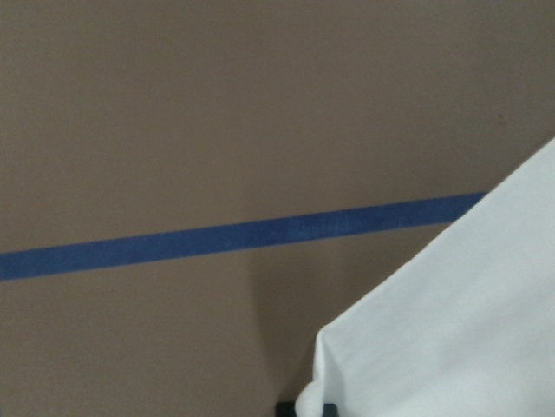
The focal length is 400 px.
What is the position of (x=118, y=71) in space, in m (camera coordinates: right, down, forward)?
(-0.058, -0.051, 0.147)

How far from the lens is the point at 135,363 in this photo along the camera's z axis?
14.5 cm

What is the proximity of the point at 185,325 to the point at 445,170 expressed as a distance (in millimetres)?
114

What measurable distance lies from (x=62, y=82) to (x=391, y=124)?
122mm

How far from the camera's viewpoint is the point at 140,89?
0.484 feet

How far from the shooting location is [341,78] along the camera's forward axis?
153 millimetres

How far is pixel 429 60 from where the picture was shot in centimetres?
15.6

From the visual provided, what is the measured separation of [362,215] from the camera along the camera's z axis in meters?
0.15

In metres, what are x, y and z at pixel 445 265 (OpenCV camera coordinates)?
(0.064, 0.021, 0.154)

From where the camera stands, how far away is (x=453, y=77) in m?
0.16

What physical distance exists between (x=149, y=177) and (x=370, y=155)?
83mm

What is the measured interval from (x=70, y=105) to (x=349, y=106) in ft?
0.34

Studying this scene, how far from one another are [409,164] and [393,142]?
0.01 m

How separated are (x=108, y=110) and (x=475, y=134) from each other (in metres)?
0.14

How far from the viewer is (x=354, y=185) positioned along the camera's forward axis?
6.01 inches

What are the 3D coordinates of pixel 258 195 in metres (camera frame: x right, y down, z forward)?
(-0.007, -0.006, 0.150)

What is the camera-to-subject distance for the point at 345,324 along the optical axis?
15.1 cm

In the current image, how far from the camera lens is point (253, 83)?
5.93 inches
